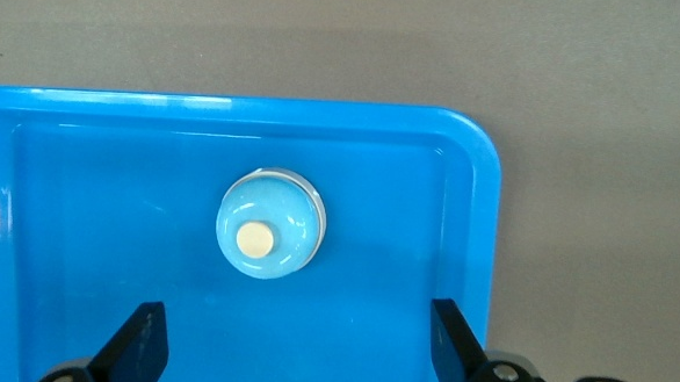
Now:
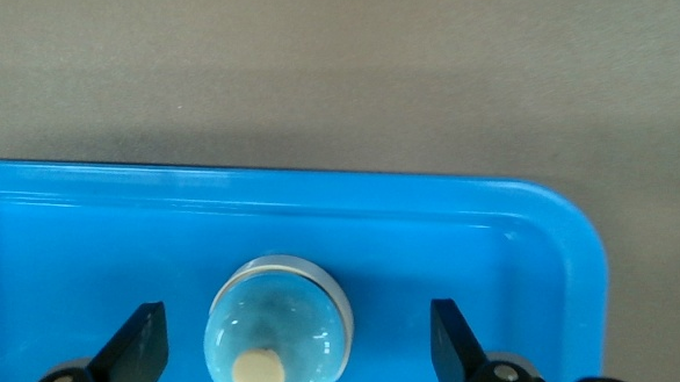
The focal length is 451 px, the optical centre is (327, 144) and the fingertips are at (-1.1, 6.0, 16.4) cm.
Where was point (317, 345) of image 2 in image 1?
[298, 230]
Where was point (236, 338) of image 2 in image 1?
[240, 216]
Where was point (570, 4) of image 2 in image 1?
out of view
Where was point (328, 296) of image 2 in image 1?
[308, 196]
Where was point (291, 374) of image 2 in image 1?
[278, 244]
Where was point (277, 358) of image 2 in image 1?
[268, 230]
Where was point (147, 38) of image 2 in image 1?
[178, 2]
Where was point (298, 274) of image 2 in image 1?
[287, 179]
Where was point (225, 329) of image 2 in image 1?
[233, 211]
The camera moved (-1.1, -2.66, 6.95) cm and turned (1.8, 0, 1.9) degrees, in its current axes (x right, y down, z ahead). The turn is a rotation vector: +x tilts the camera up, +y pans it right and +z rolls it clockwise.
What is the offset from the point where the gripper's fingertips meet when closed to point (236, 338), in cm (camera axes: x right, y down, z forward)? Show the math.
Match in image 1: (240, 216)
Lens distortion: small
With the camera's turn undone = (240, 216) rotated by (-1.8, 0, -1.9) degrees = (242, 233)
Parallax in y = 233 - 338 = -105 px
Pixels from centre = 233 - 144 = 89 px
Depth = (focal length · move down - pixels from centre · move ahead) / parallax = (451 · (-2.66) - 89 · 6.95) / (-105) = (-1199.66 - 618.55) / (-105) = -1818.21 / (-105) = 17.3 cm
Right of the camera = (x - centre x) · depth / focal length = (236 - 327) · 17.3 / 451 = -3.5 cm
Down from the camera = (y - centre y) · depth / focal length = (338 - 144) · 17.3 / 451 = 7.4 cm
Offset = (right, down, depth) - fingertips = (-3.5, 7.4, 17.3) - (-1.1, 6.0, 16.4) = (-2.4, 1.4, 0.9) cm
Between the fingers? maybe
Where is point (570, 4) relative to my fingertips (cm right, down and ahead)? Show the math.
Match in image 1: out of view, so can't triangulate
Estimated depth ≈ 18.2 cm
Right of the camera = (x - centre x) · depth / focal length = (570 - 327) · 18.2 / 451 = 9.8 cm
Down from the camera = (y - centre y) · depth / focal length = (4 - 144) · 18.2 / 451 = -5.6 cm
Offset = (right, down, depth) - fingertips = (9.8, -5.6, 18.2) - (-1.1, 6.0, 16.4) = (10.9, -11.6, 1.8) cm
Between the fingers? no
